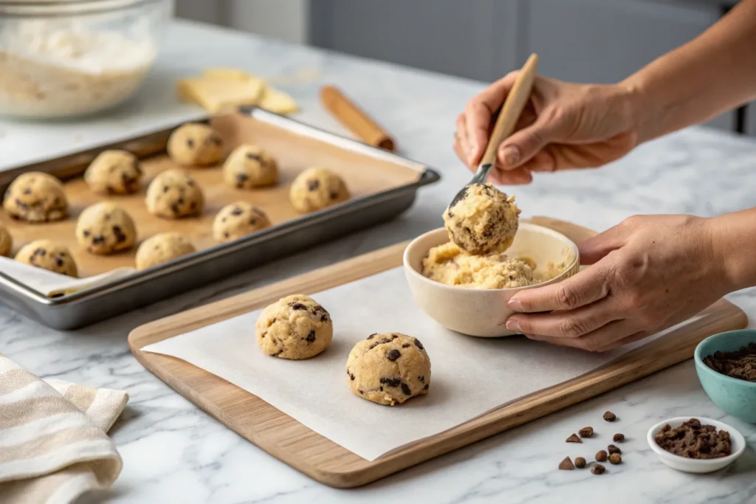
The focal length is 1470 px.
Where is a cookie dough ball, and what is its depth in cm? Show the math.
Position in the image: (388, 368)
Edges: (346, 370), (430, 367)
Apparent size = sqrt((430 - 346)^2 + (370 - 367)^2) = 84 px
Physical size ≈ 6.2 cm
Depth = focal length * physical size / apparent size = 1470 * 6.2 / 84 = 108.5 cm
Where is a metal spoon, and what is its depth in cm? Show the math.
Position in the image: (503, 122)
Edges: (450, 207), (537, 56)
Apparent size = sqrt((537 - 450)^2 + (207 - 56)^2) = 174 px
Physical size ≈ 15.7 cm
Depth = focal length * physical size / apparent size = 1470 * 15.7 / 174 = 132.6 cm
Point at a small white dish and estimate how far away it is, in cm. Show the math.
Position in the image: (697, 462)
Edges: (649, 444), (745, 449)
Apparent size = sqrt((745 - 649)^2 + (449 - 444)^2) = 96 px
Physical size ≈ 6.7 cm
Depth = focal length * physical size / apparent size = 1470 * 6.7 / 96 = 102.6 cm
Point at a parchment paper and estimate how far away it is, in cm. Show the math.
Position in the image: (354, 415)
Edges: (146, 350), (644, 343)
Apparent size = sqrt((644 - 146)^2 + (350 - 343)^2) = 498 px
Physical size ≈ 38.7 cm
Depth = focal length * physical size / apparent size = 1470 * 38.7 / 498 = 114.2 cm
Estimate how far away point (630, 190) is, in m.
1.523
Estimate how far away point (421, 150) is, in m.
1.664
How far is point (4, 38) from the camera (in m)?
1.663
